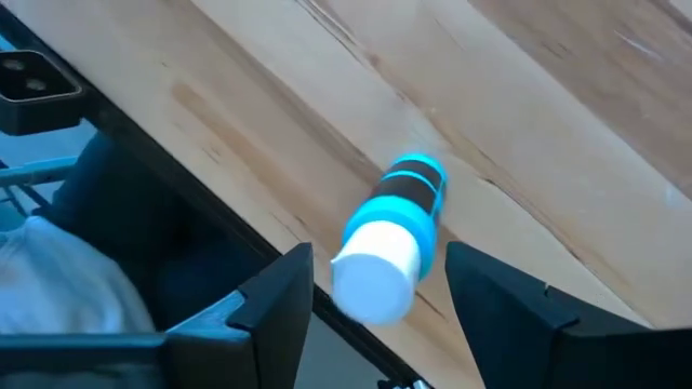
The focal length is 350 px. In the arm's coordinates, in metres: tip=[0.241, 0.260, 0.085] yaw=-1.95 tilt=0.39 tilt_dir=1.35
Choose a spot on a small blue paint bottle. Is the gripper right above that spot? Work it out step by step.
Small blue paint bottle: pixel (383, 259)
Going straight down, the gripper lands at: (386, 254)
Gap right in the image ≈ 0.002 m
Gap up in the image ≈ 0.003 m
Image right, in the arm's axes = (cos(yaw), sin(yaw)) = (cos(-1.95), sin(-1.95)) = (-0.370, -0.929)
Image up, in the arm's axes = (-sin(yaw), cos(yaw)) = (0.929, -0.370)
Move = gap right · image right + gap up · image up = 0.002 · (-0.370, -0.929) + 0.003 · (0.929, -0.370) = (0.002, -0.003) m
Target = tip + move = (0.241, 0.260) + (0.002, -0.003) = (0.243, 0.257) m
Length of the move = √(0.002² + (-0.003)²) = 0.004 m
Lined up (within 0.02 m)? 0.004 < 0.02, so yes
